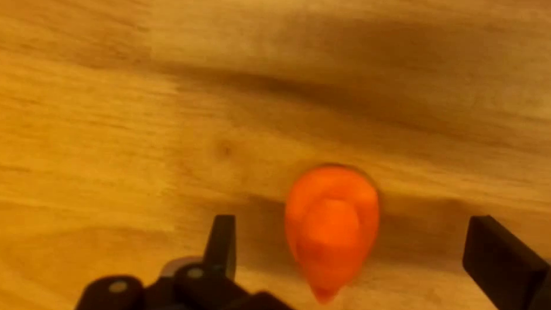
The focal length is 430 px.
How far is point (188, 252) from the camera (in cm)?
19.7
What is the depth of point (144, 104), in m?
0.174
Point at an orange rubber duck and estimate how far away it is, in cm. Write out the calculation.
Pixel: (331, 216)
Edge pixels: (332, 165), (332, 299)
Apparent size = 299 - 165 = 134 px
Actual size ~ 5.3 cm
Distance = focal length * actual size / apparent size = 430 * 5.3 / 134 = 17.0 cm
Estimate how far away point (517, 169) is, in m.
0.159
